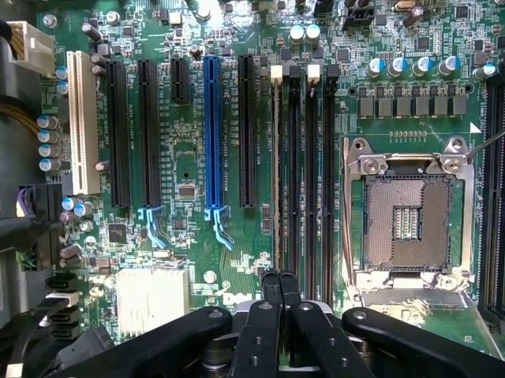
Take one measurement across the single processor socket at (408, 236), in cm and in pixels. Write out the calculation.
True span ≈ 8.0 cm
Endpoints: (408, 153), (408, 286)
Span in pixels = 286 − 153 = 133 px
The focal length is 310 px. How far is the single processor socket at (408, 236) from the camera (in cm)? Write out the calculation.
Depth = focal length × true span / span in pixels = 310 × 8.0 / 133 = 18.6 cm
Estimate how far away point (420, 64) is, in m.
0.173
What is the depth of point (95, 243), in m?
0.206
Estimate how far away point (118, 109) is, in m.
0.192
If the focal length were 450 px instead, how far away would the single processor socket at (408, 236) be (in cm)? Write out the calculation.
Depth = focal length × true span / span in pixels = 450 × 8.0 / 133 = 27.1 cm
